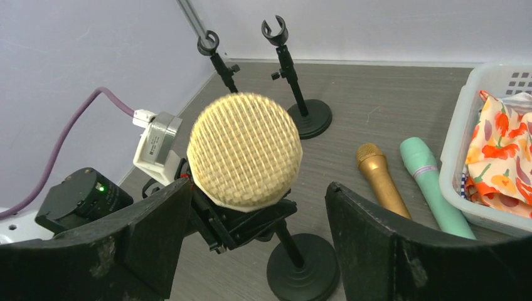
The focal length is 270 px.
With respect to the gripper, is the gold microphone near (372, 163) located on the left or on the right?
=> right
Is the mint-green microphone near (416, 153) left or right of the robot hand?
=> right
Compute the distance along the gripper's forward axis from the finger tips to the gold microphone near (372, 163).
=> approx. 0.190 m
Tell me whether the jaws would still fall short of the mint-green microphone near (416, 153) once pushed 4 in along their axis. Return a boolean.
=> true
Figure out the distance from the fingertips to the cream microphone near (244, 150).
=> approx. 0.045 m
